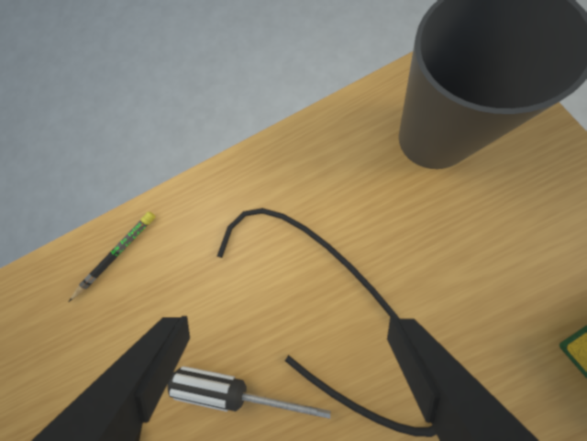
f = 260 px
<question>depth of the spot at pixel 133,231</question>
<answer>approximately 9.9 inches</answer>
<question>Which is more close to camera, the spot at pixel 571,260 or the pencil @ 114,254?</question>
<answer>the spot at pixel 571,260</answer>
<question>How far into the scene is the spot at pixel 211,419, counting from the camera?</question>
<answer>approximately 8.4 inches</answer>
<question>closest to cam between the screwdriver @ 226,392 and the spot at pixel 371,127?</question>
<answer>the screwdriver @ 226,392</answer>
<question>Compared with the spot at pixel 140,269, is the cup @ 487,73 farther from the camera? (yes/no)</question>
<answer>no</answer>
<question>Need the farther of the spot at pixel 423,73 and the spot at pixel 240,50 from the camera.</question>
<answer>the spot at pixel 240,50</answer>
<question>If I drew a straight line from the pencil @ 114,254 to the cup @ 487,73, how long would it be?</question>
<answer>approximately 13.7 inches</answer>
